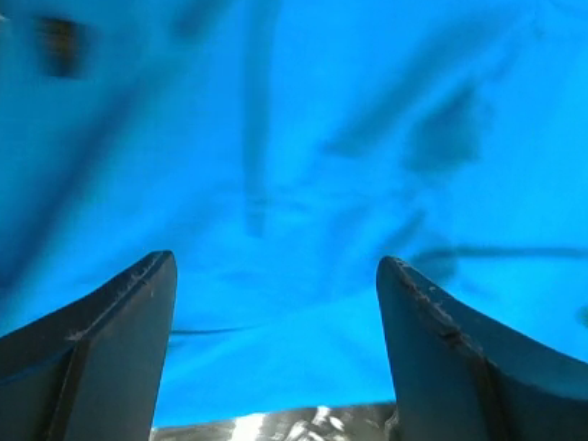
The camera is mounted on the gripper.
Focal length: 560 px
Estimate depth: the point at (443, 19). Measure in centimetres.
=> 25.9 centimetres.
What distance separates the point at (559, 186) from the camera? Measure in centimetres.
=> 40.5 centimetres.
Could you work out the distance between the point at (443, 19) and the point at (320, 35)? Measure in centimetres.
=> 7.5 centimetres.
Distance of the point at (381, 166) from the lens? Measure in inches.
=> 10.7 inches.
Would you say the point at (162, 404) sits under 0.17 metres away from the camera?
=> No.
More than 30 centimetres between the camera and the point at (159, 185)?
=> No.
